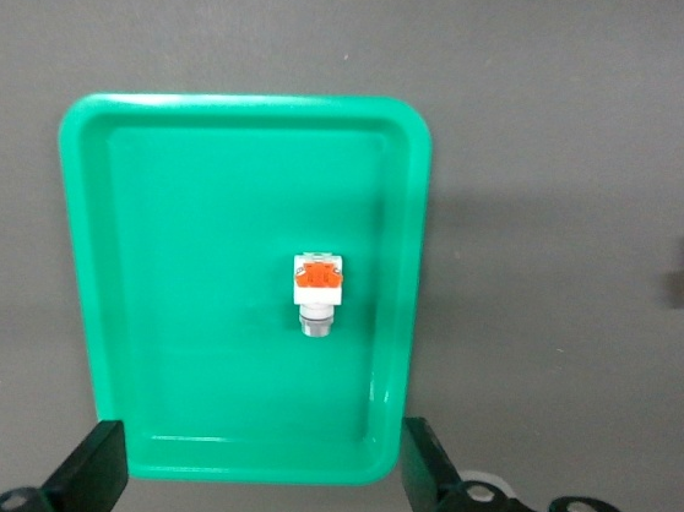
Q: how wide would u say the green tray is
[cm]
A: approximately 26.2 centimeters
